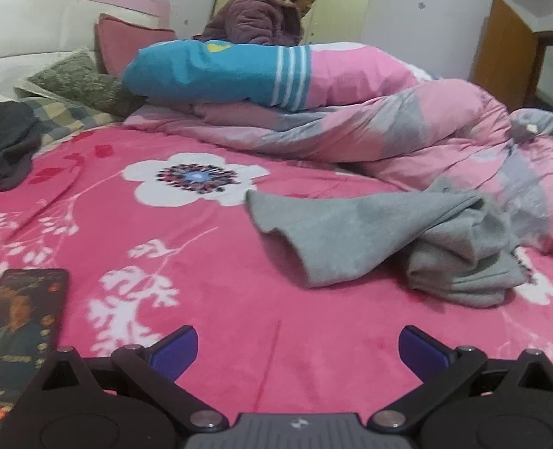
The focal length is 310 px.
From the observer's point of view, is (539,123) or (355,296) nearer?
(355,296)

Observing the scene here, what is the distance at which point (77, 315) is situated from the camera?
0.194 meters

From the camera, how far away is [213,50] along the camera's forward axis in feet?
2.083

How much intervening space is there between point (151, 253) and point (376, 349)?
8.88 inches

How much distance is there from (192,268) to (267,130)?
45.1 centimetres

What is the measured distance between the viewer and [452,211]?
1.054 feet

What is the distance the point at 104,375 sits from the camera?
3.14 inches

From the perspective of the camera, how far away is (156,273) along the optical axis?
0.865 feet

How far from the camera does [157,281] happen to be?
0.254m

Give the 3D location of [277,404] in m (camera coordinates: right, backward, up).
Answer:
(-0.001, -0.173, -0.114)

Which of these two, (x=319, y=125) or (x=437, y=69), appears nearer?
(x=319, y=125)

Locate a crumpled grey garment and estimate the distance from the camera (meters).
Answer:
(400, 237), 0.320 meters

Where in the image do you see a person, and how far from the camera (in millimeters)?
(262, 9), 863 millimeters

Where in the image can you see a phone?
[13, 345]

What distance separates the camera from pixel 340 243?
0.327m

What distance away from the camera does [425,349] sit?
10.5 centimetres

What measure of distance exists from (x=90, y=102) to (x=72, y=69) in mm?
137

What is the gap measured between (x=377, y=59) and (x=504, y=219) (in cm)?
55.2

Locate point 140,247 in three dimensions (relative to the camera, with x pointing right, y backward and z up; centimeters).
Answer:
(-13.7, -29.1, -2.0)

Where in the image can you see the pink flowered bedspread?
(196, 271)

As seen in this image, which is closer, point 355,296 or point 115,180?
point 355,296
